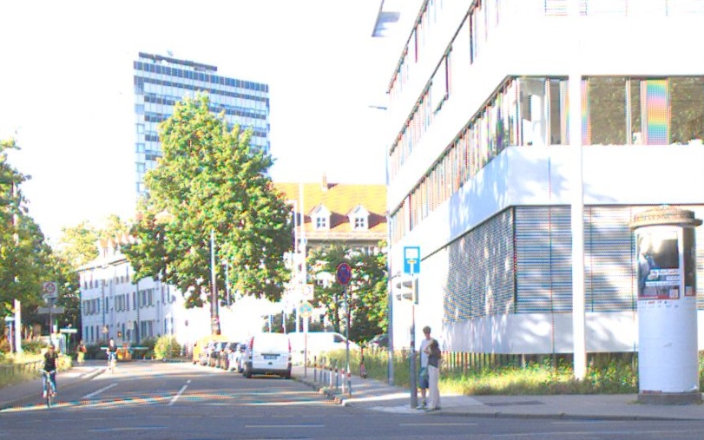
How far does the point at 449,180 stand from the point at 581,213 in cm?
2167

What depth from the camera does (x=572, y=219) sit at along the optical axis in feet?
139

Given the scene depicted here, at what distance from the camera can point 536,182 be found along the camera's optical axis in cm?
4219

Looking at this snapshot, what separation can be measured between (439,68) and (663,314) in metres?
31.9

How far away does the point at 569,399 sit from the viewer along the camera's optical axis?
3245cm

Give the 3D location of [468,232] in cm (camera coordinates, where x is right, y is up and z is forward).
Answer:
(439, -42, 5267)

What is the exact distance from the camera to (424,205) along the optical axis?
69.7 meters

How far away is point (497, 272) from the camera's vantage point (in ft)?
149

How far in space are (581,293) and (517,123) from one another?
6.58m

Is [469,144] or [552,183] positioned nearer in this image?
[552,183]

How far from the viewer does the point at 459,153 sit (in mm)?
55703

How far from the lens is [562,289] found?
4214 centimetres

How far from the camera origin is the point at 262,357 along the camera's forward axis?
58.0 m

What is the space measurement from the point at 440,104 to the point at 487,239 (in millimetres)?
14321

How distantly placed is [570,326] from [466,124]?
12.2 metres

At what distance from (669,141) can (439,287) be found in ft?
69.2

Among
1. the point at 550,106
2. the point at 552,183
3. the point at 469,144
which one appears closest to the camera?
the point at 552,183

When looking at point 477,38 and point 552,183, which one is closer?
point 552,183

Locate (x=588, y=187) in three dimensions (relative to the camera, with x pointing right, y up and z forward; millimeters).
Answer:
(7151, 935, 42296)

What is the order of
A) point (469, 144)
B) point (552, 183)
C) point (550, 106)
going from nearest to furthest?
point (552, 183) < point (550, 106) < point (469, 144)

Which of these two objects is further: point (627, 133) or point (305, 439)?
point (627, 133)

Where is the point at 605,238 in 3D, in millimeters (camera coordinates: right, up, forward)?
(7709, -523, 42326)

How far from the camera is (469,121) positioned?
168 ft
